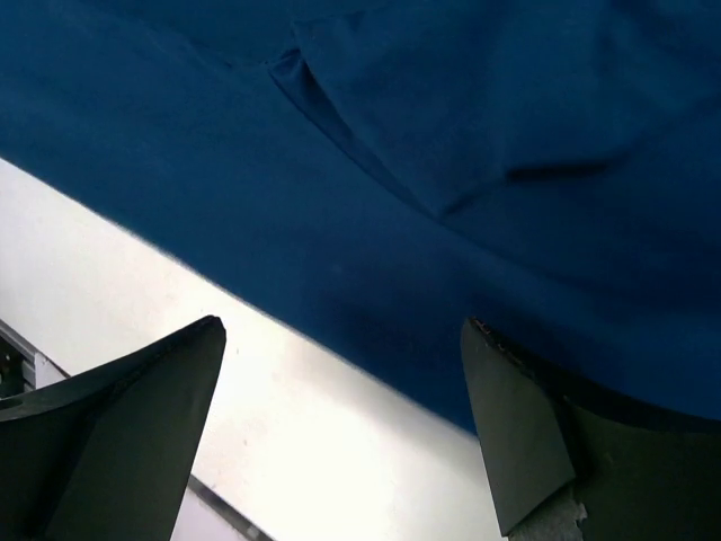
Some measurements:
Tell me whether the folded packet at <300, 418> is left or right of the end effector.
no folded packet in this image

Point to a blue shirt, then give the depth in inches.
<451, 169>, 6.7 inches

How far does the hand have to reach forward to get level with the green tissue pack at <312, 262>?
not in view

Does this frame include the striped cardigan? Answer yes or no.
no

